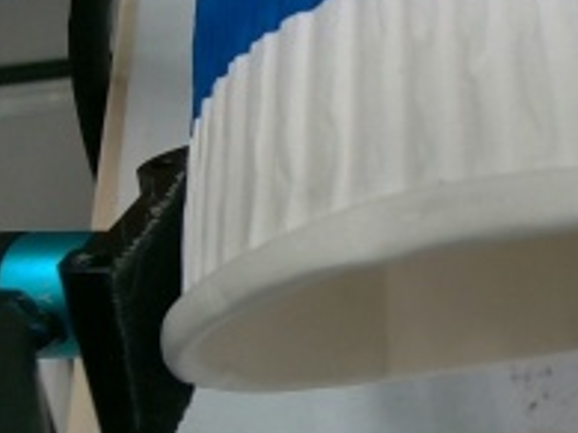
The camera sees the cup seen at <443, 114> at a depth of 2.3 in.
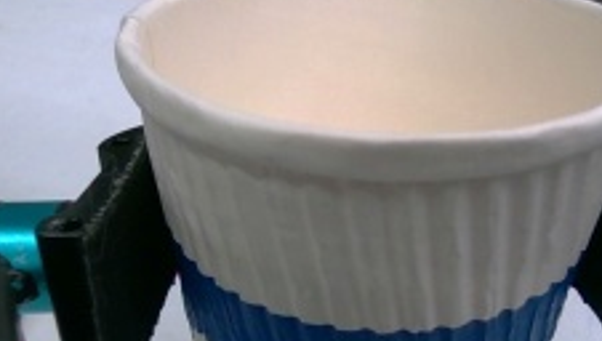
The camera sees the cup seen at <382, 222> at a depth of 2.3 in.
